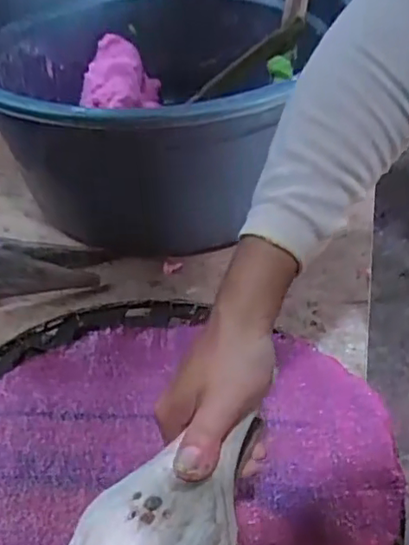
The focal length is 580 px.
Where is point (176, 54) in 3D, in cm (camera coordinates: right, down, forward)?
(-3.1, -26.6, 83.8)

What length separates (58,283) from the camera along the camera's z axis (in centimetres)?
59.5

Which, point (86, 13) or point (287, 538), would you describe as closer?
point (287, 538)

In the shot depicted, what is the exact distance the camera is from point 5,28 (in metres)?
0.732

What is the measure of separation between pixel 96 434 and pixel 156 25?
563mm

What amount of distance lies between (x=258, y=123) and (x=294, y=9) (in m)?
0.227

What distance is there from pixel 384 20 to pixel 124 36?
1.787 ft

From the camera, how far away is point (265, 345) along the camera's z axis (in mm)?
332

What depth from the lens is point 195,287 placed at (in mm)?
606

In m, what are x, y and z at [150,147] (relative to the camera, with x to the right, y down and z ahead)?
(-0.054, -0.123, 0.666)

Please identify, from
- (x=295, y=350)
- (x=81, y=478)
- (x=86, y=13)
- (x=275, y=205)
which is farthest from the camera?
(x=86, y=13)

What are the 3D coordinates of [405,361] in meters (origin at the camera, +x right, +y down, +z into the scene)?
(0.602, 0.269, 1.692)

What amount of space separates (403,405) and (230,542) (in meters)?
1.448

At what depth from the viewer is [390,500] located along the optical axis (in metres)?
0.391

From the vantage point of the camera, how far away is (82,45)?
0.800 meters

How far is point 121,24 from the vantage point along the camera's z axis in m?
0.834

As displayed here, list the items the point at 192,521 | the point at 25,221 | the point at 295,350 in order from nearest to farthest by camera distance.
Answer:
1. the point at 192,521
2. the point at 295,350
3. the point at 25,221

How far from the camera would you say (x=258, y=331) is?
335 millimetres

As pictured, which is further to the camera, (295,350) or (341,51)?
(295,350)

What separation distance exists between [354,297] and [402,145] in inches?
9.66

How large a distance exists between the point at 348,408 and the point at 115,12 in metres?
0.604

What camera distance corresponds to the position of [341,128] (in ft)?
1.149
